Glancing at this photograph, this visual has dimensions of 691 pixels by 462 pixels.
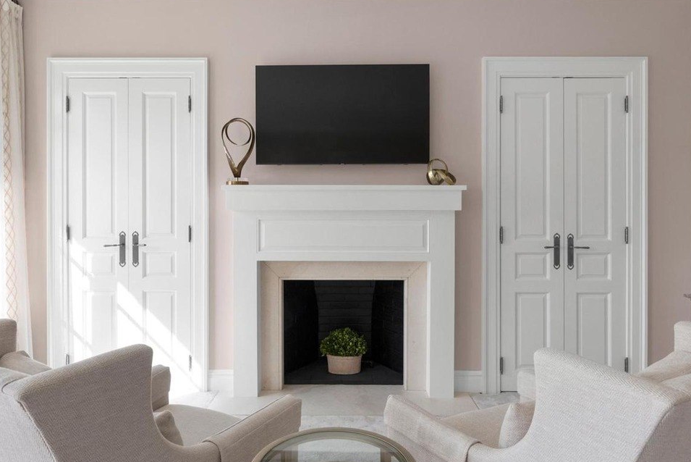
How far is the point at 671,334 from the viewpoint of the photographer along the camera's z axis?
3495 mm

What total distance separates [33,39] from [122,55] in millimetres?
617

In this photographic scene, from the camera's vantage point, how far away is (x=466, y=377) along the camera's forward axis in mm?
3470

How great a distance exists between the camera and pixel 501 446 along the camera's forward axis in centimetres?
158

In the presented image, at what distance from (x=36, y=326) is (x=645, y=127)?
4343 millimetres

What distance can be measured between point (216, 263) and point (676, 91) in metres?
3.33

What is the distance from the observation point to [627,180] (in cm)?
340

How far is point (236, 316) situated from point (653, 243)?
285cm

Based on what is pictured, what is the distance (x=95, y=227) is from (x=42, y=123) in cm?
80

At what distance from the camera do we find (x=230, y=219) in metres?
3.43

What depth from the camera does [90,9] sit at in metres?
3.37

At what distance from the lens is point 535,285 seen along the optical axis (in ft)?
11.3

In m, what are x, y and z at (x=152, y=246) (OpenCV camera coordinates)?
(-1.31, 0.10, 3.43)

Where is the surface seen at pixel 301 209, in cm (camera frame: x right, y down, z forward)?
(-28, -14, 323)

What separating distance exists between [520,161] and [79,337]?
323 cm

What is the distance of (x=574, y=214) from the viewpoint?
341 cm

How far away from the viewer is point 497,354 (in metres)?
3.45

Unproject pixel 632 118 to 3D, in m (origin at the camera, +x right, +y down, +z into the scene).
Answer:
(1.93, -0.76, 3.38)
